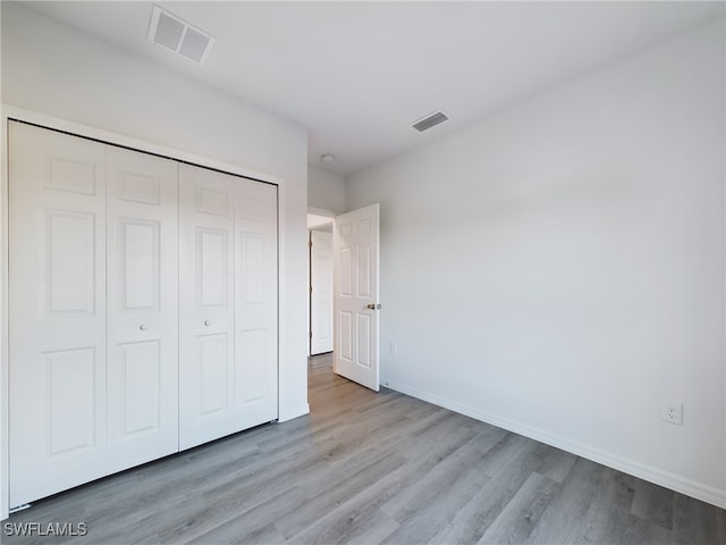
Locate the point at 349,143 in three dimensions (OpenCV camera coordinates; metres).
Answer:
(-0.13, -1.32, 3.13)

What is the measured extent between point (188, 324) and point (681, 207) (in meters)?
3.14

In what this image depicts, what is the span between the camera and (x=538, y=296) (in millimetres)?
2316

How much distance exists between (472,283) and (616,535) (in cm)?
174

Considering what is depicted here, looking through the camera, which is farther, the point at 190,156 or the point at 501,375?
the point at 501,375

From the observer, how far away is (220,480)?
1.83 metres

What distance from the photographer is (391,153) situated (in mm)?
3381

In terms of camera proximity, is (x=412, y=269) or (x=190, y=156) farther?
(x=412, y=269)

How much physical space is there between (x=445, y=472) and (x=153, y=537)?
1.57m

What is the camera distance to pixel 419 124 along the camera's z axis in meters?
2.77

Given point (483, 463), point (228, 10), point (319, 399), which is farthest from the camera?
point (319, 399)

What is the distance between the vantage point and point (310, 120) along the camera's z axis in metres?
2.70

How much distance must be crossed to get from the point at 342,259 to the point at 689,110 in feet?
9.98

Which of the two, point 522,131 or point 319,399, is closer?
point 522,131

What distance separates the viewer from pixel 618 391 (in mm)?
1955

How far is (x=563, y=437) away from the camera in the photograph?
2.18 meters

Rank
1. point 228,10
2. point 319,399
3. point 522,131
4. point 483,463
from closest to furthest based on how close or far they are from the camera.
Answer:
point 228,10, point 483,463, point 522,131, point 319,399

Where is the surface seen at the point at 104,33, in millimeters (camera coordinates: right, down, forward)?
(-1499, -1387, 1770)

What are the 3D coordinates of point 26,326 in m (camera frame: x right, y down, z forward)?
(-1.72, 0.28, 1.56)

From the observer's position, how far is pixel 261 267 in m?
2.48

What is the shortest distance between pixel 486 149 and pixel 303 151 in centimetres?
162

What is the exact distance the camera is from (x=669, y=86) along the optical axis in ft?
5.89

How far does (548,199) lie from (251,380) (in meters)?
2.68
